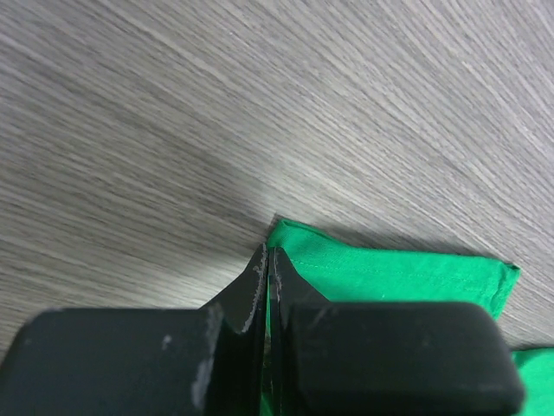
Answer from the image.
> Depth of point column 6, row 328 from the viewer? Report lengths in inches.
About 5.1 inches.
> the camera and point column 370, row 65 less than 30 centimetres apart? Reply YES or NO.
YES.
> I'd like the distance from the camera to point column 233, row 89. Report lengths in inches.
Maybe 4.8 inches.
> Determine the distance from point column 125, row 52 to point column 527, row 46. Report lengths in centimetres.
Best guess: 17.4 centimetres.
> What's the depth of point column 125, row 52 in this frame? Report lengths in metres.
That's 0.108 metres.
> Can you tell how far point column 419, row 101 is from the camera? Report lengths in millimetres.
Approximately 150 millimetres.
